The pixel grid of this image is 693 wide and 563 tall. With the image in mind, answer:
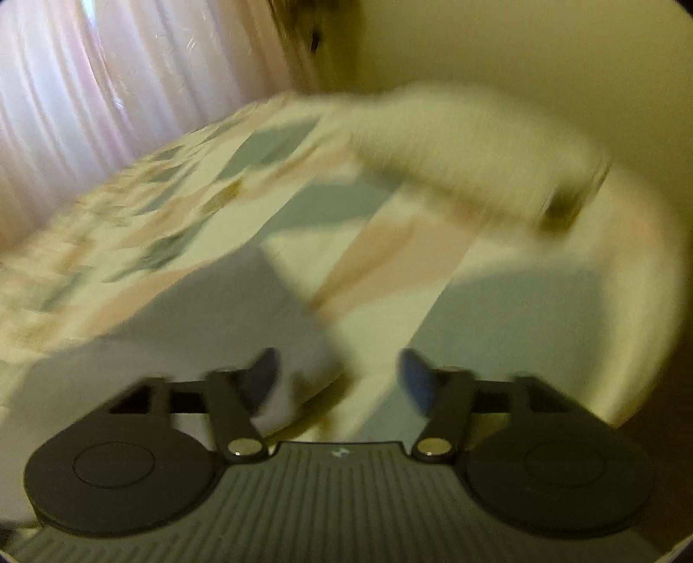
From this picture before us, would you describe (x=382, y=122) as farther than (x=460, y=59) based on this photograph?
No

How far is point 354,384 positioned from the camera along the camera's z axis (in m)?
0.170

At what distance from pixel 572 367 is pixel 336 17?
219.0 centimetres

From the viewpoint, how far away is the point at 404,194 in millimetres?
350

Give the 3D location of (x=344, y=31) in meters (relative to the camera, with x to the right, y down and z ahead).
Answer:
(0.016, -1.576, 1.622)

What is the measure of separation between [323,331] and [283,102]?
1013mm

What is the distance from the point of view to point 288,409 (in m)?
0.152

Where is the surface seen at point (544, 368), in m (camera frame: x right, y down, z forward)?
(0.106, 0.047, 0.141)

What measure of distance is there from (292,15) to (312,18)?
5.44 inches

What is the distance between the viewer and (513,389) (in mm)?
75

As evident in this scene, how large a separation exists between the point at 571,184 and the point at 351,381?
251 mm

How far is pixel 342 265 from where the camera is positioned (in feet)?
0.939

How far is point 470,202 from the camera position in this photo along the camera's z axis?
0.266 m

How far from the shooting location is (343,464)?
54 millimetres

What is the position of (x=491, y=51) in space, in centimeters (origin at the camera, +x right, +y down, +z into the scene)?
(63.9, -97.2, 102.3)

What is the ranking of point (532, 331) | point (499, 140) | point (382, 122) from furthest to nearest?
point (382, 122)
point (499, 140)
point (532, 331)

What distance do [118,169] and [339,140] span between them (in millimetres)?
1687

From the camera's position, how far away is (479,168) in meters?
0.242

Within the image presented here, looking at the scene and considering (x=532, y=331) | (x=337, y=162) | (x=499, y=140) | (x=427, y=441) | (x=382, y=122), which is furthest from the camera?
(x=337, y=162)

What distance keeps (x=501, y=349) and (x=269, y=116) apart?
25.90 inches

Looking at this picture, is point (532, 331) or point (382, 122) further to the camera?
point (382, 122)

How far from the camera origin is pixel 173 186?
61.1 cm
